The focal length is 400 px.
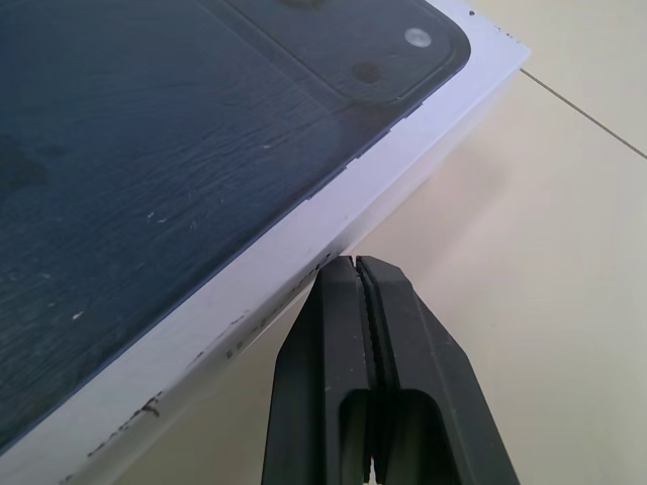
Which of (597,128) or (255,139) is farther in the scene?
(597,128)

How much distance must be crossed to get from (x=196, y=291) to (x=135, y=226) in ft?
0.057

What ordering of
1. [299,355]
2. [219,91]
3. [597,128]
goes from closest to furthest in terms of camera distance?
1. [299,355]
2. [219,91]
3. [597,128]

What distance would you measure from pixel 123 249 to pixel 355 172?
5.0cm

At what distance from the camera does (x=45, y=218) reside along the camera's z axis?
0.239 ft

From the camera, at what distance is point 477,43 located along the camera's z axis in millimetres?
115

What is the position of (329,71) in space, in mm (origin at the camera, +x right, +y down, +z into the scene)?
(3, -44, 102)

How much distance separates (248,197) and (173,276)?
2.2 centimetres

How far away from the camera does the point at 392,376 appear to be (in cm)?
6.0

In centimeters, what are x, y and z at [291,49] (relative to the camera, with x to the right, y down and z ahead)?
(-0.7, -5.0, 10.2)

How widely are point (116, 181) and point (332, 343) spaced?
52mm

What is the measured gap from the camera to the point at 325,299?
73mm

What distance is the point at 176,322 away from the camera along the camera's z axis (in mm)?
69

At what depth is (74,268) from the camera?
70 mm

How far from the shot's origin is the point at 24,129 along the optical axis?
3.15 inches

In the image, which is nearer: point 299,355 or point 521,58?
point 299,355

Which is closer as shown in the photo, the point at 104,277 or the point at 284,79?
the point at 104,277

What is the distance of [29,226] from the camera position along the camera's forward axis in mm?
72

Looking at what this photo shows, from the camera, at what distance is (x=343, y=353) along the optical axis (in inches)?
2.46

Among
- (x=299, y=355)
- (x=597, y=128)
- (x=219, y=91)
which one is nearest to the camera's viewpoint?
(x=299, y=355)

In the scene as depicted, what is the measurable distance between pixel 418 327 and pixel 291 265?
27 millimetres

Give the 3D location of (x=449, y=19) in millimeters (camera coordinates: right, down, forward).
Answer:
(39, -66, 118)
